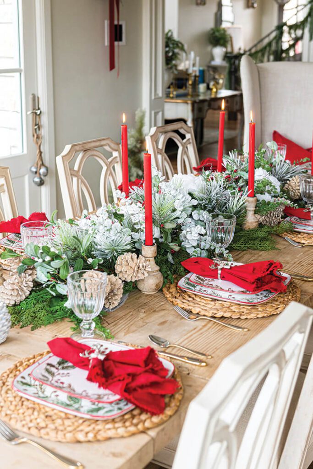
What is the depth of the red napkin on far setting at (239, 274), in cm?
124.6
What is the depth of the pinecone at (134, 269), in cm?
122.3
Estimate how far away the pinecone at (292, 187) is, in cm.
198.3
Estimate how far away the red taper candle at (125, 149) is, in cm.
144.4
